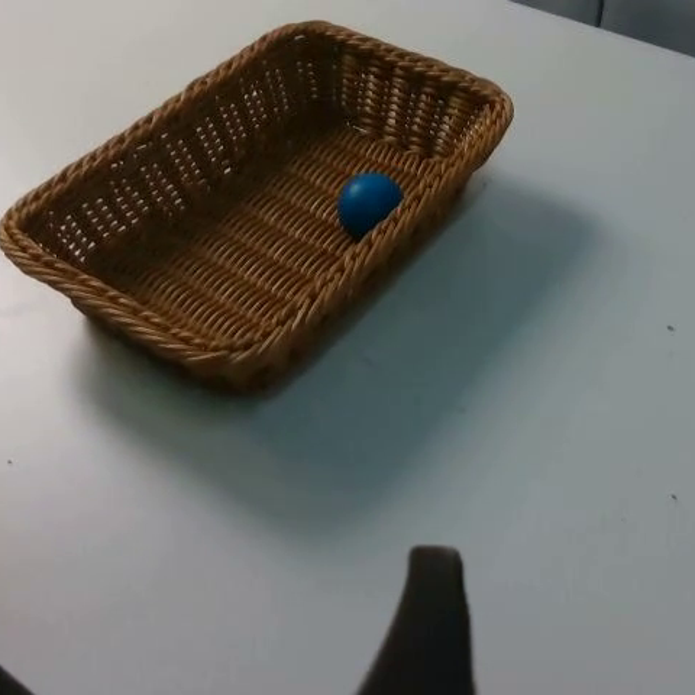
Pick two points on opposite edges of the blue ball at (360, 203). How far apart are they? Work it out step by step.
Real size ≈ 4.1 cm
Opposite edges: (340, 221), (390, 179)
Size in the image = √((390 − 340)² + (221 − 179)²) = 65 px
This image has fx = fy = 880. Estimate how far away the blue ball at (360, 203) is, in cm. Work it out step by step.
Distance = focal length × real size ÷ size in the image = 880 × 4.1 ÷ 65 = 55.5 cm
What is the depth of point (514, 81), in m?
0.72
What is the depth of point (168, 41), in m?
0.76
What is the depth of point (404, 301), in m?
0.55
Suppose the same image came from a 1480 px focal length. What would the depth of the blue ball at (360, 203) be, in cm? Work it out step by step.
Distance = focal length × real size ÷ size in the image = 1480 × 4.1 ÷ 65 = 93.4 cm
